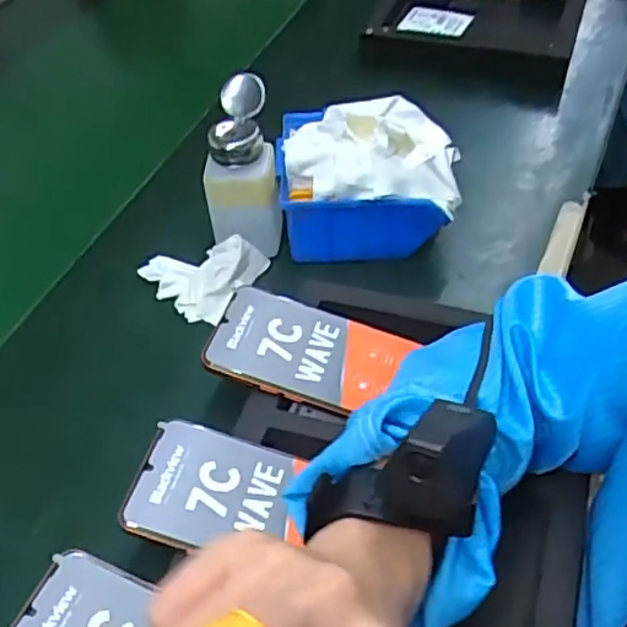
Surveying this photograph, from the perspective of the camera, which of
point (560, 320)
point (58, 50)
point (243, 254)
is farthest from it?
point (58, 50)

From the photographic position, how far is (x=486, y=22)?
743 millimetres

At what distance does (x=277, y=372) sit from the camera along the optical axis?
45.2 cm

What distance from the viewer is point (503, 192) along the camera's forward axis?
2.063 feet

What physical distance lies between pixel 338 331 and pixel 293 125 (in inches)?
8.29

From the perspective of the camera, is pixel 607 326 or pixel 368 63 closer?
pixel 607 326

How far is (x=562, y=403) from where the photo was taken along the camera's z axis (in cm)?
34.4

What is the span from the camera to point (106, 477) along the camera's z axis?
0.47 m

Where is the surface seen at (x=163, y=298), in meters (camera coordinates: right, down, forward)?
(-0.118, -0.010, 0.555)

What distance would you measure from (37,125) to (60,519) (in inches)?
48.62

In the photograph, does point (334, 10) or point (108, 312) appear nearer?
point (108, 312)

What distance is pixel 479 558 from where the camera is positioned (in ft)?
0.96

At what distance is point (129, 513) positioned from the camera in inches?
15.12

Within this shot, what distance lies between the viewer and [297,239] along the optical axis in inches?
21.87

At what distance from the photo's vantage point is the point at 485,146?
2.160 feet

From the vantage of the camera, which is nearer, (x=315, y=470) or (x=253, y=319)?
(x=315, y=470)

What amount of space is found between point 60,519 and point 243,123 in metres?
0.31

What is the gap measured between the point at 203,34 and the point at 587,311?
95.2 centimetres

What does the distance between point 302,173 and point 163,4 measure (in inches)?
25.86

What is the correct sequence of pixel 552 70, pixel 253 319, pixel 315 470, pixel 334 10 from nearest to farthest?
pixel 315 470 < pixel 253 319 < pixel 552 70 < pixel 334 10

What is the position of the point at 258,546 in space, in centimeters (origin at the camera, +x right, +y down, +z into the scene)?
(-1.8, 7.5, 21.8)

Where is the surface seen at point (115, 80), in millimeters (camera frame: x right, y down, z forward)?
(-365, -426, 1351)

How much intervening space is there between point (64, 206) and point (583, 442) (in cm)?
165.9
